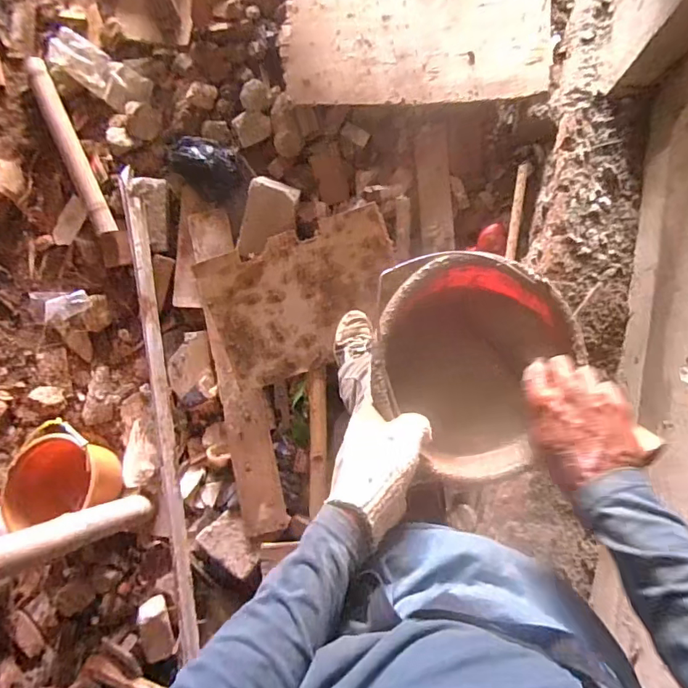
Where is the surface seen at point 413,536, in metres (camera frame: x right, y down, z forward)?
(0.067, 0.185, 0.474)

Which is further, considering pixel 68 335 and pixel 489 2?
pixel 68 335

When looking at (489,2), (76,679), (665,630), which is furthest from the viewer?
(76,679)

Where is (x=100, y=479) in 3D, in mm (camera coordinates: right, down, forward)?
(-665, 370, 1350)

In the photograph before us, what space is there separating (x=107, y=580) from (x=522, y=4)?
1942 millimetres

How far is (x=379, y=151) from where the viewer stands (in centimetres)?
136.4

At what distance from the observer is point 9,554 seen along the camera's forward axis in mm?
934

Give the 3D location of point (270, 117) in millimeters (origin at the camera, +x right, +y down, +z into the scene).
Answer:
(-206, -635, 1383)

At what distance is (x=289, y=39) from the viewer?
1.310 metres

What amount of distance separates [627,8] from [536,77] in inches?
8.15

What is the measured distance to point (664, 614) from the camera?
35.7 centimetres

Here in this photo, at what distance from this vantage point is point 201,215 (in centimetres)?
139.8

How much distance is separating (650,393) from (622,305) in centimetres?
21.2

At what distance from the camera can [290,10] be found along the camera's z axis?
133.5 cm

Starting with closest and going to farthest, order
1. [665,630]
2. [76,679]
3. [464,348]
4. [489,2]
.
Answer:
1. [665,630]
2. [464,348]
3. [489,2]
4. [76,679]

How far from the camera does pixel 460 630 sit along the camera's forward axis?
373mm

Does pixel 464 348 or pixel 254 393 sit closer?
pixel 464 348

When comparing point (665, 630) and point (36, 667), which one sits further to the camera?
point (36, 667)

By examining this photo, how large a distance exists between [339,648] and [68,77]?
5.432 ft

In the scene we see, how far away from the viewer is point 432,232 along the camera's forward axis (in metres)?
1.297

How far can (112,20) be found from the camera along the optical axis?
1419mm

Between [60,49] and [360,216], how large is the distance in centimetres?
100.6

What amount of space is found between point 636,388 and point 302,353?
0.757 meters
